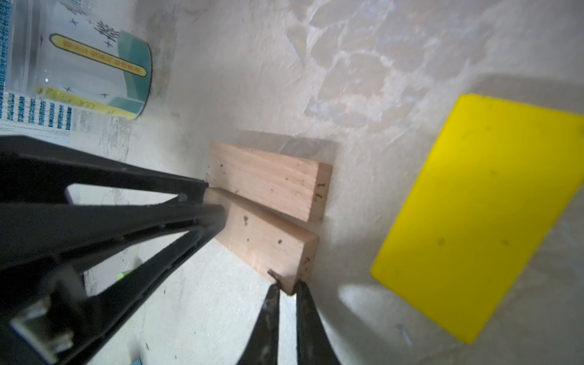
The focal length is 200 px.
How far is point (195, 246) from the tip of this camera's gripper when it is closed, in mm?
51

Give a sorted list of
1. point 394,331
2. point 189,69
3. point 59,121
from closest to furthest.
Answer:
point 394,331
point 189,69
point 59,121

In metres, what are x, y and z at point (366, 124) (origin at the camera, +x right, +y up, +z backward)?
(0.033, 0.022, -0.088)

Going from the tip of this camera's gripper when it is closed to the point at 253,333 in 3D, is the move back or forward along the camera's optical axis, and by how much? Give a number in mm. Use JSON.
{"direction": "back", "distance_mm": 28}

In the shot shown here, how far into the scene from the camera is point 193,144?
0.163 meters

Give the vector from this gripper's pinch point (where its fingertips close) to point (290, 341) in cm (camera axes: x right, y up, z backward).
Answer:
(0.2, -2.8, -1.2)

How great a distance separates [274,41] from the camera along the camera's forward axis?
0.391 ft

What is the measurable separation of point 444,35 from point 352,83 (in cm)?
3.4

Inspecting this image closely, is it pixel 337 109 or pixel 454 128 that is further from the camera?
pixel 337 109

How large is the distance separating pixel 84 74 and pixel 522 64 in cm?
27.3

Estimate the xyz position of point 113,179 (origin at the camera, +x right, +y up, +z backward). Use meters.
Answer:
(-0.080, 0.000, -0.094)

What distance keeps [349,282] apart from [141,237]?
0.284ft

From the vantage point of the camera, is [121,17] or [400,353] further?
[121,17]

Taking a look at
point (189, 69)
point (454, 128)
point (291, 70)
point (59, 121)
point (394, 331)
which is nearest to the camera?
point (454, 128)

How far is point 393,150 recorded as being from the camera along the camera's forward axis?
82mm

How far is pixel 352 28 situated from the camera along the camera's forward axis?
93mm

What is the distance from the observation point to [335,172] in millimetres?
96

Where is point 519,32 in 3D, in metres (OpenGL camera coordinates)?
(0.071, 0.043, -0.063)

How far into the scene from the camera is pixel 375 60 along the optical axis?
0.286 ft

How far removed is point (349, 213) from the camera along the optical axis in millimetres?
92

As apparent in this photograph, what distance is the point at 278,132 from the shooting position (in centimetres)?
11.5

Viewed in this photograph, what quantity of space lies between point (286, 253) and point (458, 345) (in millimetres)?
66

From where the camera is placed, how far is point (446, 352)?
0.233 feet

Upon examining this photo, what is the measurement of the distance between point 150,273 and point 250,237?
0.045m

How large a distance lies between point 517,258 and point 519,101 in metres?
0.045

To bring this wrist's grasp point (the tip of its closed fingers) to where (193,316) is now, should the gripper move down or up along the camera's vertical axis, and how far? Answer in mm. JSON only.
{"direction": "down", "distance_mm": 46}

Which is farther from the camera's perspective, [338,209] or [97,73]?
[97,73]
